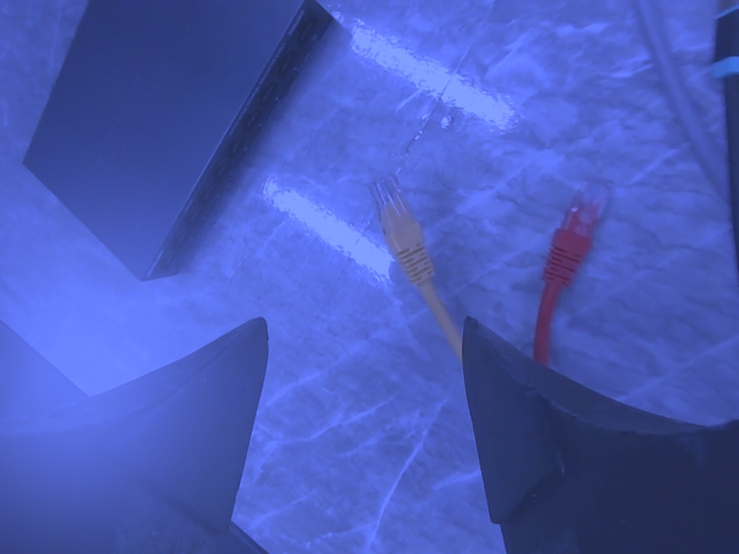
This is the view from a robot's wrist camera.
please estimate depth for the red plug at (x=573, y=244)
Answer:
Roughly 7.0 in.
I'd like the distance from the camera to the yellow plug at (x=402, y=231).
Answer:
Roughly 6.9 in.
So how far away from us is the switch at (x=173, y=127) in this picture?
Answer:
Roughly 8.3 in.
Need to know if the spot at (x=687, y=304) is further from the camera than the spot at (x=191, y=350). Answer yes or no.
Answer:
No.
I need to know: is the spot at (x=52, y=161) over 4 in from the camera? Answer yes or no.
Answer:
Yes.
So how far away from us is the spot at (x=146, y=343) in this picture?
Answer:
Roughly 10.6 in.
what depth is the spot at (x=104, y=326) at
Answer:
Roughly 10.9 in.
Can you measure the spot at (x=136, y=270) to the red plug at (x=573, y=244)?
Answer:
Roughly 8.1 in.
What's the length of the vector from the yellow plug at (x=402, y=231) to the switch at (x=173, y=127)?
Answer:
Roughly 4.8 in.
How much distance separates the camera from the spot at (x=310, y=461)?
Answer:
Roughly 9.6 in.
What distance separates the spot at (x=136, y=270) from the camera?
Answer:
Roughly 9.1 in.
